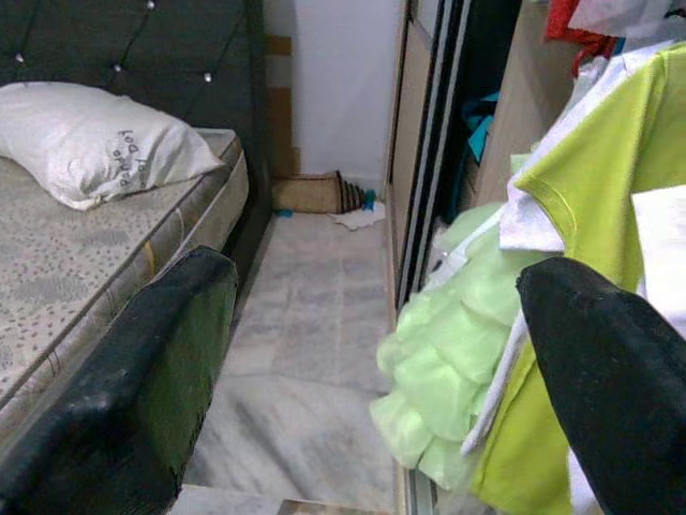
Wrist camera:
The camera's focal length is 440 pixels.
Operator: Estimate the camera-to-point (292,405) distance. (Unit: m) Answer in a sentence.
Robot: The camera sees point (292,405) at a depth of 1.005 m.
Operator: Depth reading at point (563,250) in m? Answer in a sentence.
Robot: In this image, the depth of point (563,250) is roughly 0.413 m.
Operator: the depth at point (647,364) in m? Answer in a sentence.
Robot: Relative to the camera, point (647,364) sits at a depth of 0.063 m.
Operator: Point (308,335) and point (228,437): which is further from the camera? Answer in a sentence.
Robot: Of the pair point (308,335) and point (228,437), the one farther out is point (308,335).
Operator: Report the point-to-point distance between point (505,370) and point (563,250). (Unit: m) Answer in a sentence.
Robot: The 3D distance between point (505,370) and point (563,250) comes to 0.143 m.
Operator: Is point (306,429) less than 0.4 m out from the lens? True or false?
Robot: False
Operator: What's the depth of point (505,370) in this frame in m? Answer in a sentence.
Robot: Measured from the camera, point (505,370) is 0.466 m away.
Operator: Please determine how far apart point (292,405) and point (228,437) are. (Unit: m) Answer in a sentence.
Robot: The Euclidean distance from point (292,405) to point (228,437) measures 0.153 m.
